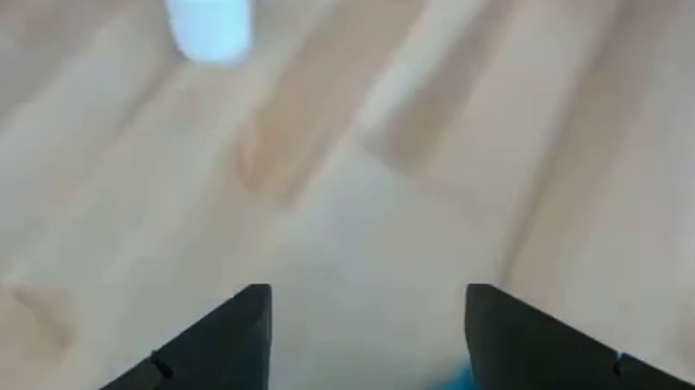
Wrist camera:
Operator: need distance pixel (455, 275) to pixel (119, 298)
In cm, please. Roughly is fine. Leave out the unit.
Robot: 15
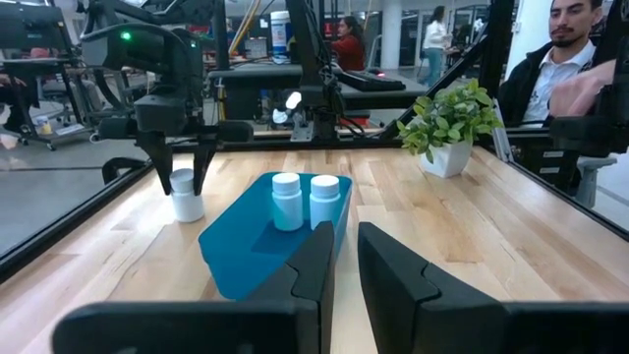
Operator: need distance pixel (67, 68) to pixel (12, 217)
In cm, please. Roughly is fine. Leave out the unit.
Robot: 206
